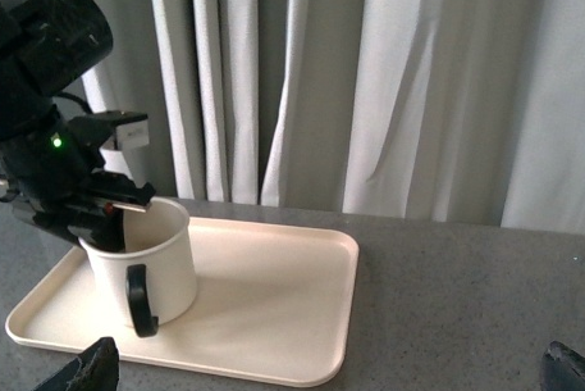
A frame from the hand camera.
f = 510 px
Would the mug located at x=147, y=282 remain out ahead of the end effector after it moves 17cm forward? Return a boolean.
true
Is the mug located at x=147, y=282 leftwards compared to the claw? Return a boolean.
true
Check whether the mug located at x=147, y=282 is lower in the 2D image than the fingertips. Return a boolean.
false
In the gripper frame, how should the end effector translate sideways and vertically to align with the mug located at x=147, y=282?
12.5cm left, 17.1cm down
